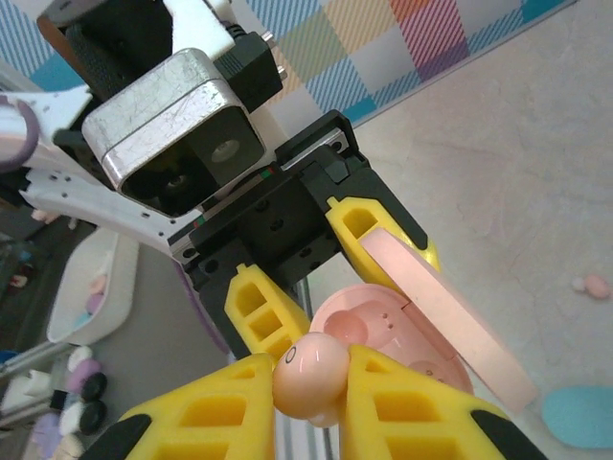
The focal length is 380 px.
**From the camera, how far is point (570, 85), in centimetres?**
44.6

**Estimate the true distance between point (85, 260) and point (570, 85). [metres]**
0.894

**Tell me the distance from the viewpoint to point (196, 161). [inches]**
4.2

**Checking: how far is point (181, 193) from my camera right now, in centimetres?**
11.7

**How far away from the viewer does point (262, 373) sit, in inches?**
3.1

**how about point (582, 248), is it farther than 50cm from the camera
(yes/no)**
No

